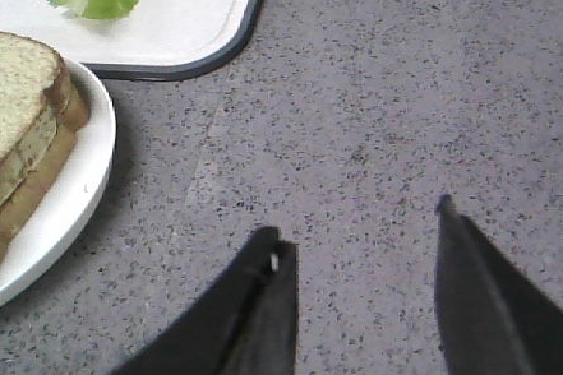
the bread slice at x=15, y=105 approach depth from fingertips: 19.1 centimetres.
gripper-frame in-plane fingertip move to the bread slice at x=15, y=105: Left 16.9 centimetres and down 4.2 centimetres.
